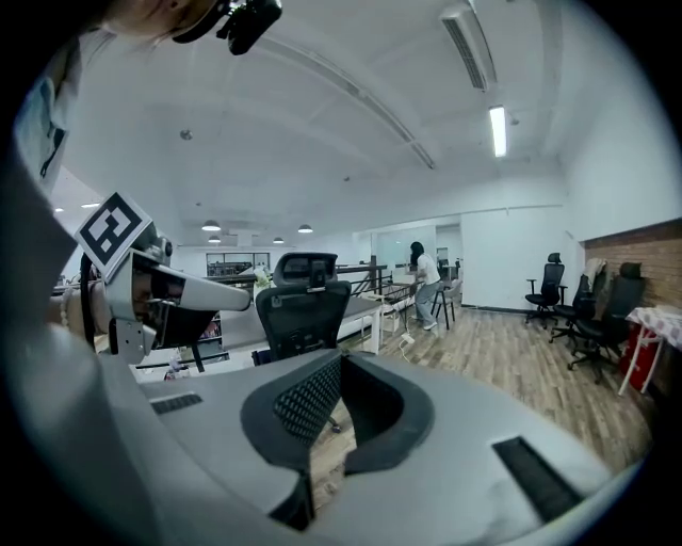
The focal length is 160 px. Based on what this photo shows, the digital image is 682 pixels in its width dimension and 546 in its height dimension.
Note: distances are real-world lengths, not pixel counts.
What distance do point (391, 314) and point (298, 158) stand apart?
3.48m

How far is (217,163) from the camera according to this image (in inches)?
97.72

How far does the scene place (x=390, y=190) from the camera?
3883mm

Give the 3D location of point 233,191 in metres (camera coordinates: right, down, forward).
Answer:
(-2.926, -2.106, 3.580)

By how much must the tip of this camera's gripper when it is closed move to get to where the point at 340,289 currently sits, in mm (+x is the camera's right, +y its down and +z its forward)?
(-6, 54, 755)

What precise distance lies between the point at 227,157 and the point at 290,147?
130.7 centimetres

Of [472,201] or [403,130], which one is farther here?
[472,201]

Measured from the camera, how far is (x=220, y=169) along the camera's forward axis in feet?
8.71

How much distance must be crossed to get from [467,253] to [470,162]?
194.7 cm

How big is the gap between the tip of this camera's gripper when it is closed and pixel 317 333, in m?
0.85

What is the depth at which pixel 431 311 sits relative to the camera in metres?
2.56

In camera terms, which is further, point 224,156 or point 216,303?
point 224,156

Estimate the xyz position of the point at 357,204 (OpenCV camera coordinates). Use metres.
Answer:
(0.443, -1.977, 4.630)

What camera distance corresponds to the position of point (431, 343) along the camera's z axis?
1.85 m

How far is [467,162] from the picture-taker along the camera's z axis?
2.50m

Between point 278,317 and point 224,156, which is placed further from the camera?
point 224,156

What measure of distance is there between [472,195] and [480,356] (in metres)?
2.97

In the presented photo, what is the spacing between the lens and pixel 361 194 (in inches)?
176.56

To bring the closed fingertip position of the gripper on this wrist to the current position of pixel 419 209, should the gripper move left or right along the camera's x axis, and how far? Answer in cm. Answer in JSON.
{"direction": "right", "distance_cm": 180.9}

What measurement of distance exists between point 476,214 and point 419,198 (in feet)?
4.38

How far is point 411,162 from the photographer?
10.427 ft

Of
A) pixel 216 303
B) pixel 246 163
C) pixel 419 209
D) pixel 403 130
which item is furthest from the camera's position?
pixel 419 209

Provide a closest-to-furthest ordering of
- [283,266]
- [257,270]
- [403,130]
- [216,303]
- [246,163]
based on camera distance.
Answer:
[216,303]
[283,266]
[257,270]
[403,130]
[246,163]

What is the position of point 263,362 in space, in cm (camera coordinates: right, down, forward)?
(-48.7, 56.9, 85.2)

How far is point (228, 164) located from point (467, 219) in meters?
5.17

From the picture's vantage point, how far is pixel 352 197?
4.73 metres

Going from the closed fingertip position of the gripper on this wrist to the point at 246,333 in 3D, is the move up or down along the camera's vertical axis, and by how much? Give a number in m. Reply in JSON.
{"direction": "down", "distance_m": 0.281}
